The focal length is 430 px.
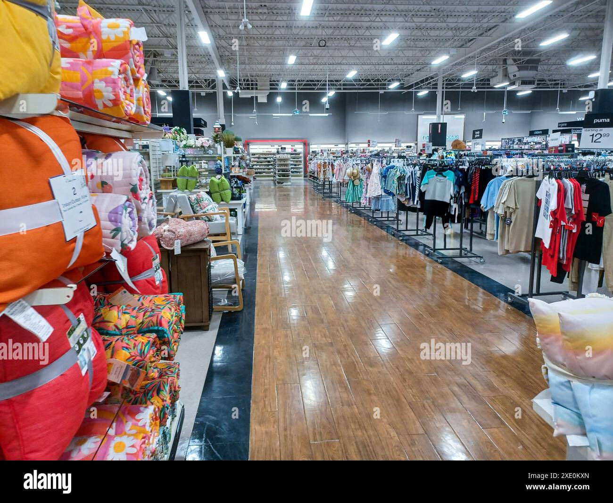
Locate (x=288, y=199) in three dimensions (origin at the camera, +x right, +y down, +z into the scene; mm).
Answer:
(-678, -1955, 15906)

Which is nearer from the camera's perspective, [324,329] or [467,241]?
[324,329]

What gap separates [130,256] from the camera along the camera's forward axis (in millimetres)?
1630

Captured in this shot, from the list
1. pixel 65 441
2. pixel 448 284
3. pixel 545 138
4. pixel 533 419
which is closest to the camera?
pixel 65 441

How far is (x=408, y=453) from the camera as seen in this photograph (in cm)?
229

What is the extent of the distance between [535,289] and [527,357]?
1.80 metres

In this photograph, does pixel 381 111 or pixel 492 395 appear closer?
pixel 492 395

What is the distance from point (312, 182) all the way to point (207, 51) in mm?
8802

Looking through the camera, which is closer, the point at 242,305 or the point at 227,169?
the point at 242,305

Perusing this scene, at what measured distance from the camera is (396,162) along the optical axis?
29.2ft

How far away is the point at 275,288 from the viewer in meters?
5.35

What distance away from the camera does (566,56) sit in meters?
18.4

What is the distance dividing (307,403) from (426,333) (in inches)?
61.5

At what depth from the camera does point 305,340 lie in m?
3.81

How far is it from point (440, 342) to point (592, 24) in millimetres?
15477

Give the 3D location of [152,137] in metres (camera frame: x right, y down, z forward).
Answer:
(-0.72, -0.54, 2.00)

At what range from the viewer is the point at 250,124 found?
25469 millimetres

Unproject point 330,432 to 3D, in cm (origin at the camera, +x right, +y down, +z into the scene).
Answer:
(14, 105, 248)

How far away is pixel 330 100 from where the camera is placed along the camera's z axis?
83.5 ft

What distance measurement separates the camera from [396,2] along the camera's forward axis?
38.5 feet

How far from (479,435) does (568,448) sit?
125 centimetres

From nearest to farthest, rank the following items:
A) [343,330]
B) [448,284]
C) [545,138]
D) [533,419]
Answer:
[533,419]
[343,330]
[448,284]
[545,138]
